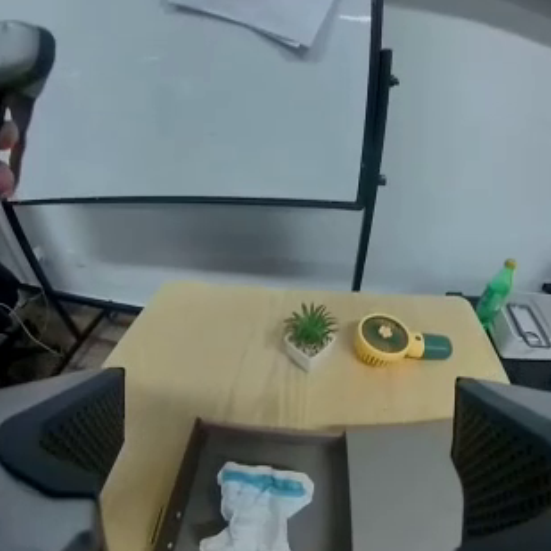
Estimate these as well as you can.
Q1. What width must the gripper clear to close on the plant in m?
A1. Approx. 0.062m.

